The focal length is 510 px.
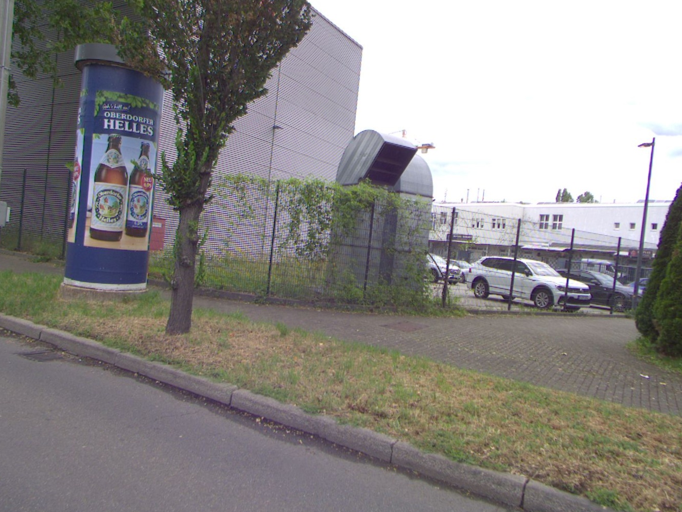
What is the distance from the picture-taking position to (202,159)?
6353mm

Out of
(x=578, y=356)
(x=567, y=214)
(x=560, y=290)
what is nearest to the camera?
(x=578, y=356)

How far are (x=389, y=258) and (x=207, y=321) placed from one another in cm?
567

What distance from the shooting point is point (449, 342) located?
926 cm

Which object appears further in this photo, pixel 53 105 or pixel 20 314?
pixel 53 105

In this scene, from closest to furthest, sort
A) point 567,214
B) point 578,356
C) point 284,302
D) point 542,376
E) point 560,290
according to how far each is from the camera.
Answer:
point 542,376
point 578,356
point 284,302
point 560,290
point 567,214

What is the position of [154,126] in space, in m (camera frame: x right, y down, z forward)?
(-3.31, -2.19, 9.00)

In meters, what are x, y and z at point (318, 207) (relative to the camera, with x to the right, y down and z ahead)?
(-0.51, -1.05, 11.54)

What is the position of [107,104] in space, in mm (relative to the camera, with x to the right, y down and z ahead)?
(-3884, -2428, 8480)

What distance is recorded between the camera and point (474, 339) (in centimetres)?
998

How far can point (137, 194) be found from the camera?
8.81m

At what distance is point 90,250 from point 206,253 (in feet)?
9.79

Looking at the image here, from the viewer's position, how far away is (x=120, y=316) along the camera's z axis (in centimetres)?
770

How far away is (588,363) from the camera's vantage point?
28.7 ft

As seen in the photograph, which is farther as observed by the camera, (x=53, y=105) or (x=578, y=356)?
(x=53, y=105)

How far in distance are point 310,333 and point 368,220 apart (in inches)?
217

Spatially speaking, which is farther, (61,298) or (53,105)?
(53,105)

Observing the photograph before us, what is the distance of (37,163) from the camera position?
21060 mm

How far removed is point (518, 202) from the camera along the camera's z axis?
262 ft

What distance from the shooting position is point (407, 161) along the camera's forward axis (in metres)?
12.7

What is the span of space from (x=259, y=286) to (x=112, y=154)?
184 inches

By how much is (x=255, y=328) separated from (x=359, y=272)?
5078 millimetres

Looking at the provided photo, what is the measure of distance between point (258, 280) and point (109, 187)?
5029 mm
